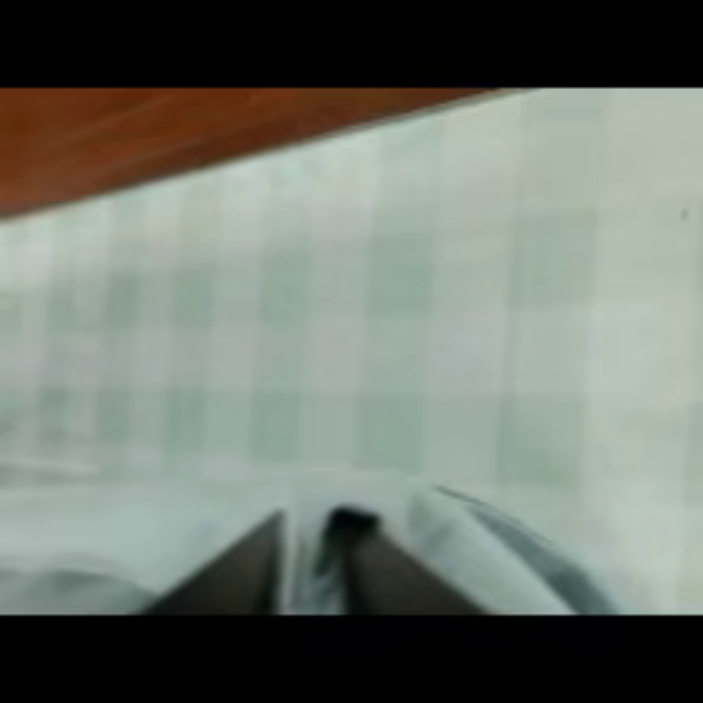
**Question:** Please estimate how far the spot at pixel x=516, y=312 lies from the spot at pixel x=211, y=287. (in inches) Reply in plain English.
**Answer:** I get 8.1 in.

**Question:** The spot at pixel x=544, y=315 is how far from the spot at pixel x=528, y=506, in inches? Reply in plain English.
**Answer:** Somewhere around 3.3 in.

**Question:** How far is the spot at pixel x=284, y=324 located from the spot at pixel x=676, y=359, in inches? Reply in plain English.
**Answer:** Roughly 8.2 in in a straight line.

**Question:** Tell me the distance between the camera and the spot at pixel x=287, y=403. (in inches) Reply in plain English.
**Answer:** The spot at pixel x=287, y=403 sits about 16.2 in away.

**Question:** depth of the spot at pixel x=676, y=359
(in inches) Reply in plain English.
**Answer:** 11.2 in or so.

